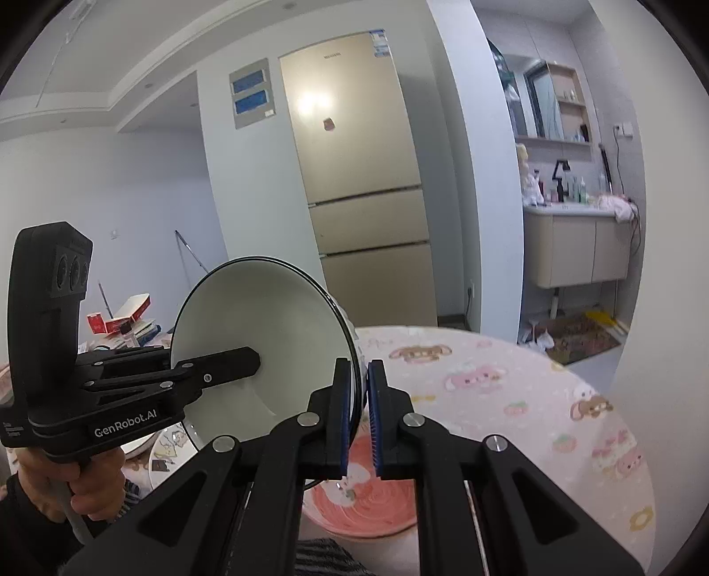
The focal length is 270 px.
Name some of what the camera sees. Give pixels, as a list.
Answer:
- pink swirl bowl (367, 505)

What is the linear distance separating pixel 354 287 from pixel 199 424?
3.929 feet

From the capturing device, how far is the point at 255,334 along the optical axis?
163 millimetres

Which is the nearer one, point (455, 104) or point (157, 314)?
point (455, 104)

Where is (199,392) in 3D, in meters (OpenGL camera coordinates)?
(-0.083, -0.052, -0.124)

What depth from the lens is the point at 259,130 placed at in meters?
1.542

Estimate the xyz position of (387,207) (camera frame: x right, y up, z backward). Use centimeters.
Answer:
(14.9, 38.6, -114.2)

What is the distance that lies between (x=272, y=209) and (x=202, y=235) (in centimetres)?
195.1

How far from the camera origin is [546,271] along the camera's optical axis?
3.856 feet

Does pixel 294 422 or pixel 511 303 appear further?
pixel 511 303

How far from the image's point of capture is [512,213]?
3.607 feet

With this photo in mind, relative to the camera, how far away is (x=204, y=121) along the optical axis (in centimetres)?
154.2

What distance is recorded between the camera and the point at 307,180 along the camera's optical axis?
1151 mm

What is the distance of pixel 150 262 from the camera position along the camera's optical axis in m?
2.317

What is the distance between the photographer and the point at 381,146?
3.408 feet

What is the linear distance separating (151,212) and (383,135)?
8.860ft

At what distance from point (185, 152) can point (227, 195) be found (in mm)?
1913
